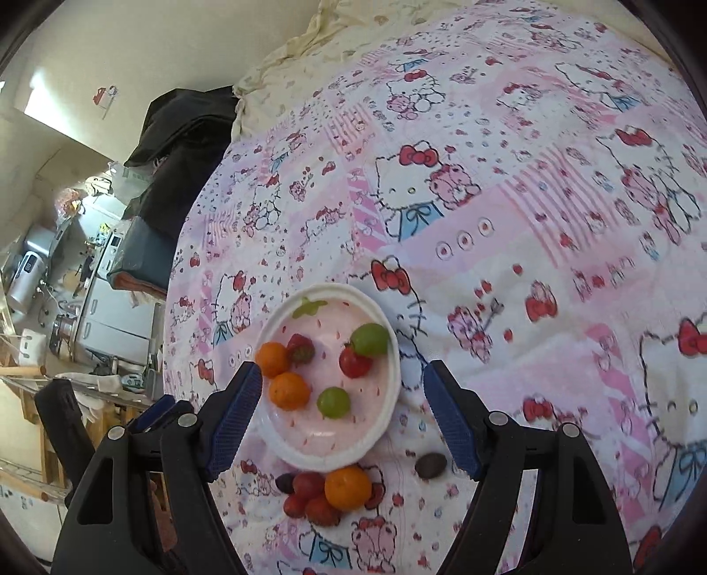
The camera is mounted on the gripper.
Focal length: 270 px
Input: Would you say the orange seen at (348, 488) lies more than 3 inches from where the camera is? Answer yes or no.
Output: Yes.
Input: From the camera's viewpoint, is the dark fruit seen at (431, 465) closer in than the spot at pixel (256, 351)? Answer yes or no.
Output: Yes.
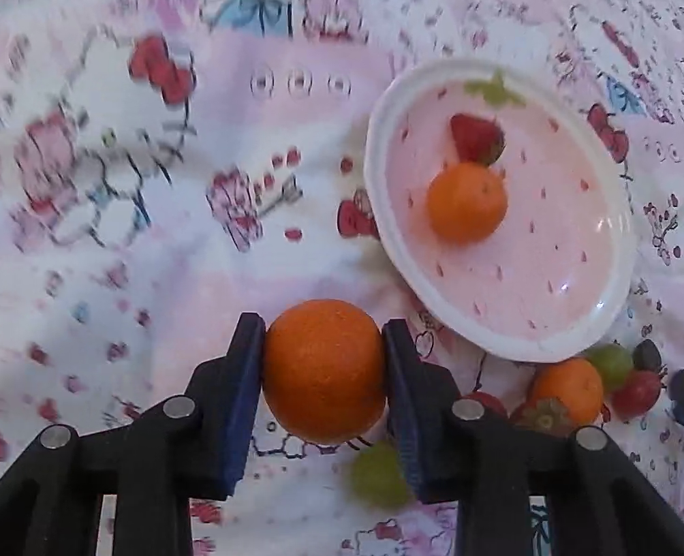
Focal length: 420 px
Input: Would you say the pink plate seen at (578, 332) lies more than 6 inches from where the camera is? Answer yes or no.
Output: Yes.
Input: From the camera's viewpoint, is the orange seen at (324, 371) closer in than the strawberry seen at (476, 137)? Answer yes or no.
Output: Yes.
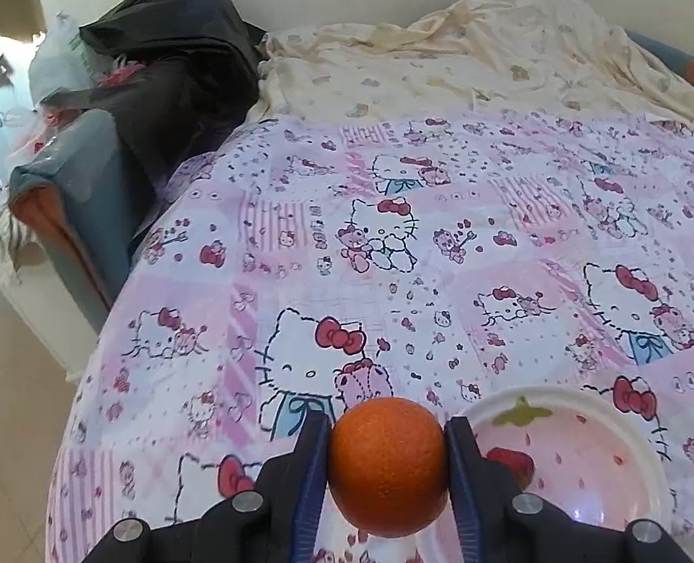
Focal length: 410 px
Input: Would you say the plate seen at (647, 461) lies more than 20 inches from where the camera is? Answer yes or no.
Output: No.
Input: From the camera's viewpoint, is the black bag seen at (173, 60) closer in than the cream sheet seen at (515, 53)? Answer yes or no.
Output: Yes.
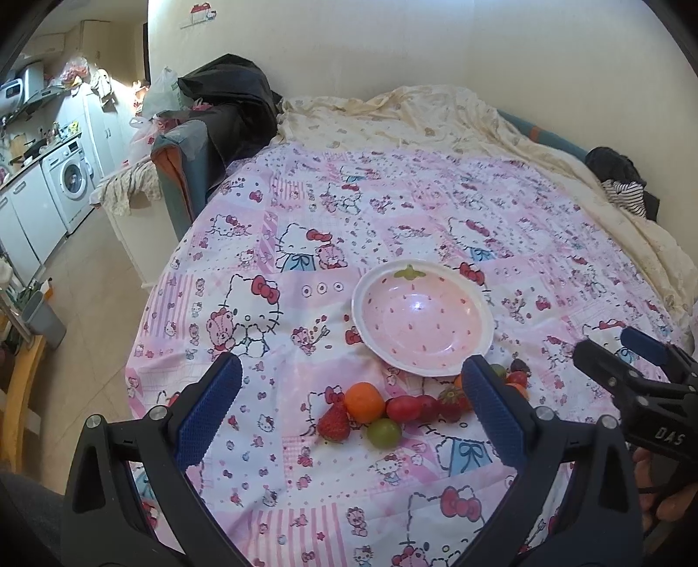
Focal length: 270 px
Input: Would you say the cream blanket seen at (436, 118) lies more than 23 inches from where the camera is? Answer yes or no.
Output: Yes.
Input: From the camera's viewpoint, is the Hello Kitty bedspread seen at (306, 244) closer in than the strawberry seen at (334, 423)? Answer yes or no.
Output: No.
